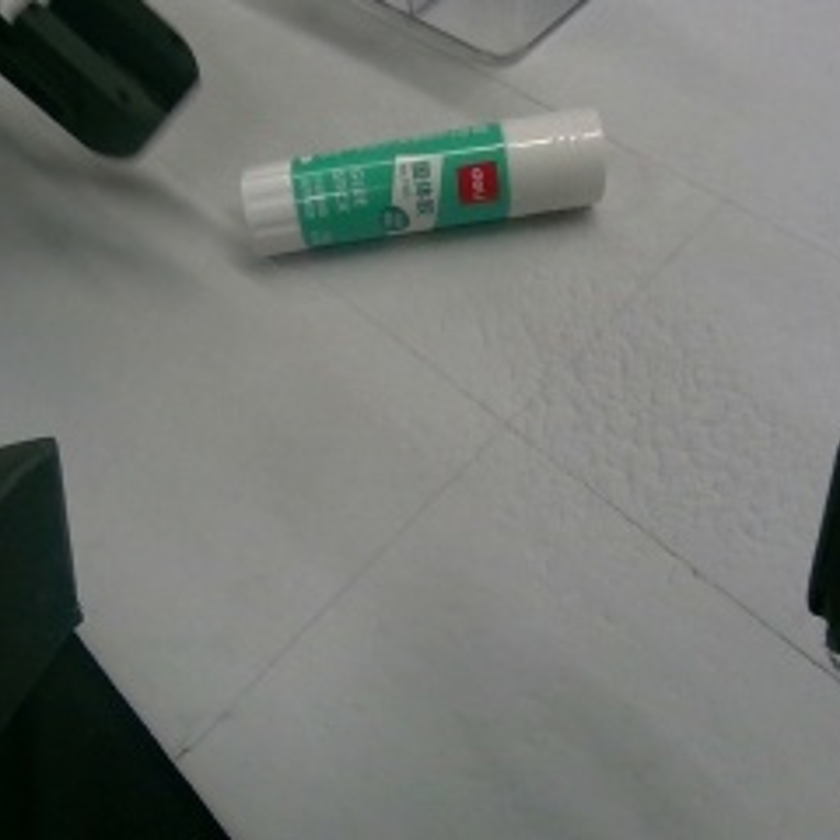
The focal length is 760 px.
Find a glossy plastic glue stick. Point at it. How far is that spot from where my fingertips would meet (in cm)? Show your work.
Where the fingertips would meet: pixel (429, 463), depth: about 11.2 cm
Glossy plastic glue stick: pixel (516, 166), depth: about 20.0 cm
Forward = object depth - fingertip depth = 20.0 - 11.2 = 8.8 cm
Right of the fingertips: about 3.0 cm
Down from the fingertips: about -7.3 cm
Distance = sqrt(forward^2 + right^2 + down^2) = sqrt(8.8^2 + 3.0^2 + (-7.3)^2) = 11.8 cm
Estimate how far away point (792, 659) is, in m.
0.155
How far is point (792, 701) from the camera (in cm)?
15.2
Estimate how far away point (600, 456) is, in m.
0.181
